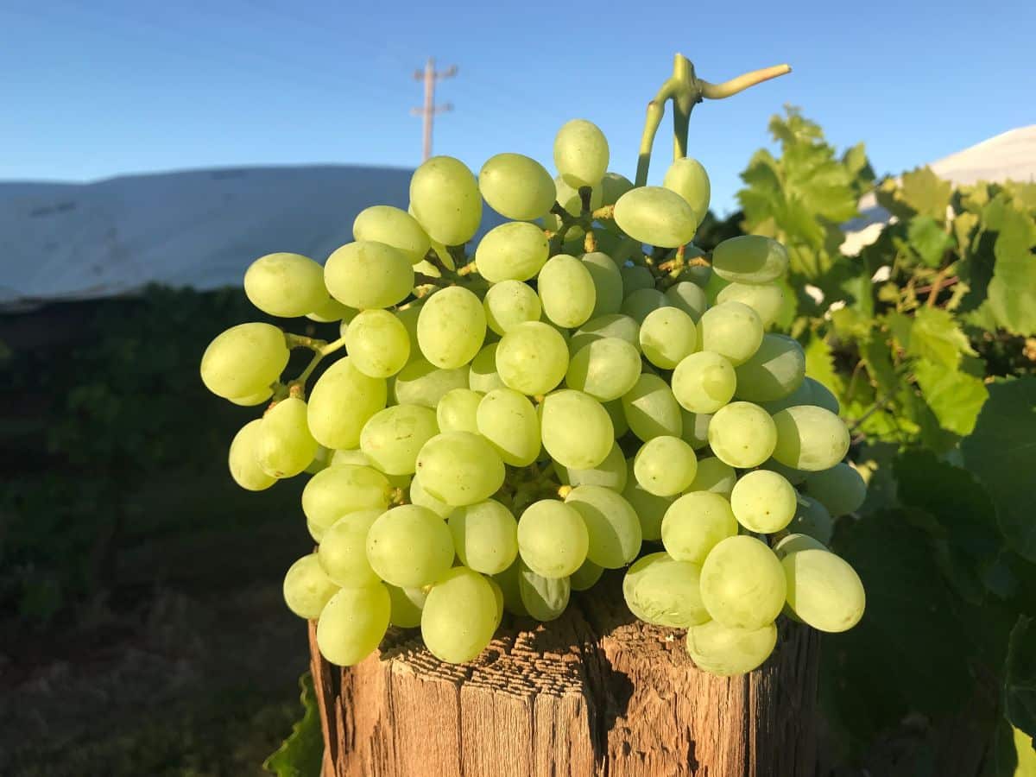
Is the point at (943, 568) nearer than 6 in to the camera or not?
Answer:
no
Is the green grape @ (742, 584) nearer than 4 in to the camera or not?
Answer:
no
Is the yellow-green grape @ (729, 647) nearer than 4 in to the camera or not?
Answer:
no
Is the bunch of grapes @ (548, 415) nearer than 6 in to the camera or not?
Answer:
no
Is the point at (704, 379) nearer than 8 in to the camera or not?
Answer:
no
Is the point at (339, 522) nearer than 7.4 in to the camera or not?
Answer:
no
